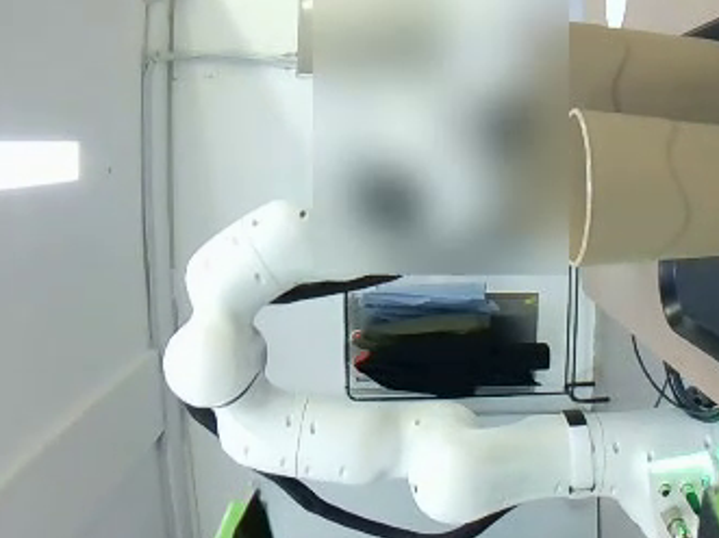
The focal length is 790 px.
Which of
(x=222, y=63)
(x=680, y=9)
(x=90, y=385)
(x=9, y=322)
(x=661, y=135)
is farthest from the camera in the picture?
(x=222, y=63)

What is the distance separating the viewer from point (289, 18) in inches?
168.00

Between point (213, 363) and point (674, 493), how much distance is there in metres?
0.584

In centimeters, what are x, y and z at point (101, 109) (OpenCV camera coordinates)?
(-122.7, -74.3, 353.8)

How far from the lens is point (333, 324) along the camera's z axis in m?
4.340

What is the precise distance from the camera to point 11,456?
2.650m

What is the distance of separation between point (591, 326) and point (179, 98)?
2624mm

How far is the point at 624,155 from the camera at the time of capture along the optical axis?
374 millimetres

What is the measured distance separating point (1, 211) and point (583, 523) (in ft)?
11.489

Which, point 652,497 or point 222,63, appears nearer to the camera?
point 652,497

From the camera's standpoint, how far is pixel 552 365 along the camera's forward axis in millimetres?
4113

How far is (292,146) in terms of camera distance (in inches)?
169.47

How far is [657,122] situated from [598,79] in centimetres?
10.0

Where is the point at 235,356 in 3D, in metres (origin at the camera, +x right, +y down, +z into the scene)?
(-0.150, 0.104, 0.935)

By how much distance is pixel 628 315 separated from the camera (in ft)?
2.772

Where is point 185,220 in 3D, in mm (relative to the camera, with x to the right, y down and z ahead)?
(-987, -276, 4392)

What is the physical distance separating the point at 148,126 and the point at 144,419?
1529 millimetres

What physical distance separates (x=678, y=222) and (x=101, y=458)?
3.420 m

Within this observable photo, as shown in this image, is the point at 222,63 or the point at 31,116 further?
the point at 222,63

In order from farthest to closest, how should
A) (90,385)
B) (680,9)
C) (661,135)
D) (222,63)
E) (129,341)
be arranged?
(222,63), (129,341), (90,385), (680,9), (661,135)

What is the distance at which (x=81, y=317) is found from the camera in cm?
332.0

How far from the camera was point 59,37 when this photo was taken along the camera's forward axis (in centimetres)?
309.7

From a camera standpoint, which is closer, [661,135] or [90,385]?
[661,135]
